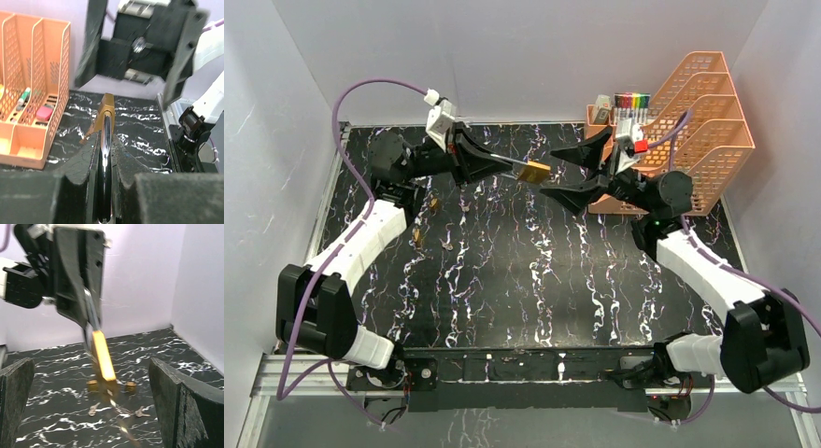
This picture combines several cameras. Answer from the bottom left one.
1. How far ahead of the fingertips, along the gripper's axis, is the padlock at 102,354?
around 12 millimetres
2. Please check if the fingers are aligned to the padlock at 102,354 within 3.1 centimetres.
yes
